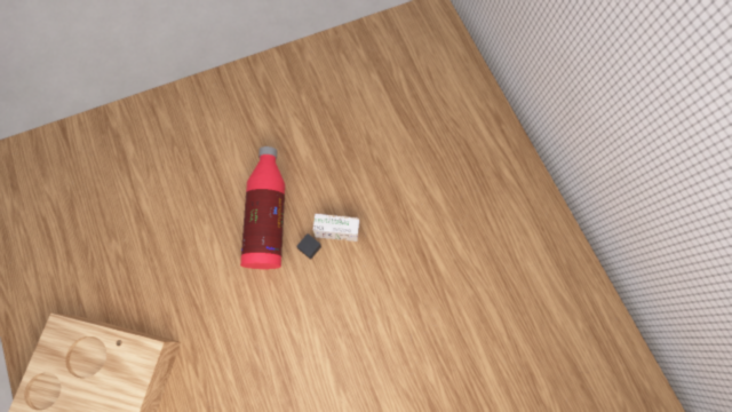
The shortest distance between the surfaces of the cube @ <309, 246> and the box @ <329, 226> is 0.6 cm.
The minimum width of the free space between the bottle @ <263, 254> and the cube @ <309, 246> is 2.2 cm.
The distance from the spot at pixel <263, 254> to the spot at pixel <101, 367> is 26.7 cm.
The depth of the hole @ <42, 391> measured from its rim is 1.0 cm.
